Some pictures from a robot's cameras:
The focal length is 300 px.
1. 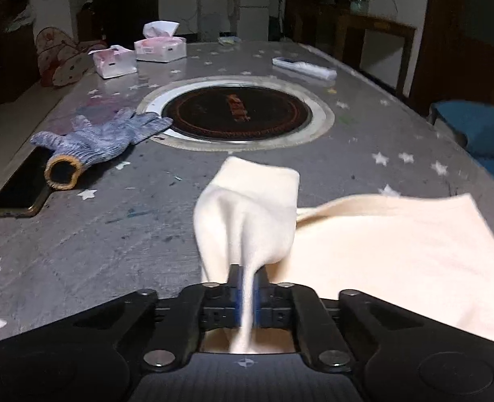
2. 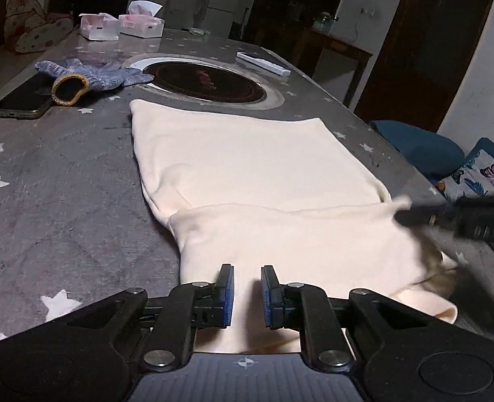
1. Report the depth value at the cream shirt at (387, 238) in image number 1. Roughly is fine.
0.23 m
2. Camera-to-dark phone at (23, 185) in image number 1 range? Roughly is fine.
0.28 m
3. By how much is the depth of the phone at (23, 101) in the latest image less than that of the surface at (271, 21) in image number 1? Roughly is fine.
3.74 m
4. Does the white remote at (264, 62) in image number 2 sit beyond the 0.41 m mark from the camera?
yep
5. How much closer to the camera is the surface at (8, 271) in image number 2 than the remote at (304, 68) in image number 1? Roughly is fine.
0.49 m
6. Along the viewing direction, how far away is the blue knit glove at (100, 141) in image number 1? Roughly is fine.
0.34 m
